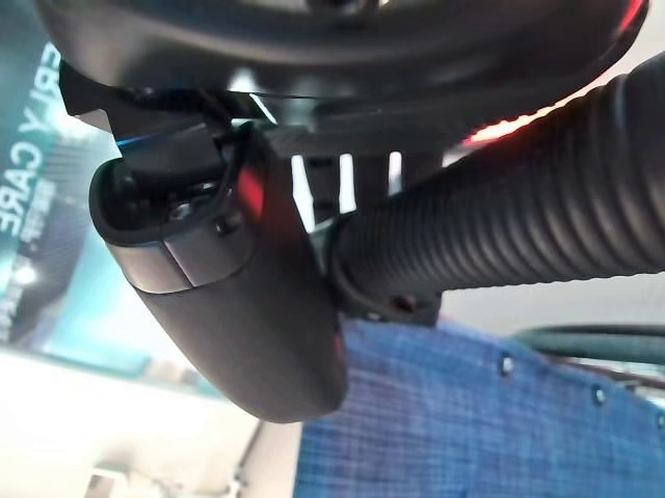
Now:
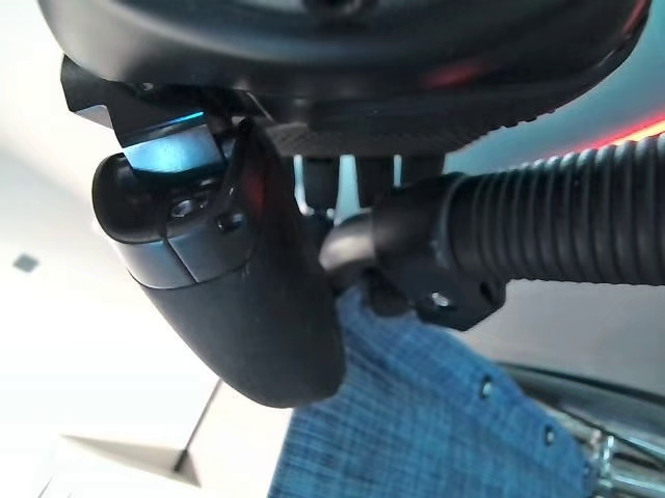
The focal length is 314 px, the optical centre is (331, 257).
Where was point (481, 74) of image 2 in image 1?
on the gripper
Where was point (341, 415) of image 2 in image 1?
[343, 428]
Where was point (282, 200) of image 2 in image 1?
on the gripper
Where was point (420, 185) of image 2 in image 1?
on the gripper
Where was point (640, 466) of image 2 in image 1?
out of view
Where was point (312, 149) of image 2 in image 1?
on the gripper
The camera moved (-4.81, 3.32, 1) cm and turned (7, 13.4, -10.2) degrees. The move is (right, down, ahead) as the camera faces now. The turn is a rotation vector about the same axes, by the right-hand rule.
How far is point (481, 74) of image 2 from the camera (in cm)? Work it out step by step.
Match in image 1: it moves with the camera, so can't triangulate
Estimated depth ≈ 4.7 cm
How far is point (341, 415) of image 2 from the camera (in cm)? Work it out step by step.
Match in image 1: (343, 428)
Lens distortion: small
Corrected for the turn = (343, 428) rotated by (-7, -13.4, 10.2) degrees = (229, 481)
Shift in x = 229 - 341 = -112 px
Pixels from centre = 229 - 331 = -102 px
Depth = (focal length × move right - pixels from centre × move ahead) / shift = (314 × (-4.81) - (-102) × 1) / (-112) = (-1510.34 - (-102)) / (-112) = -1408.34 / (-112) = 12.6 cm
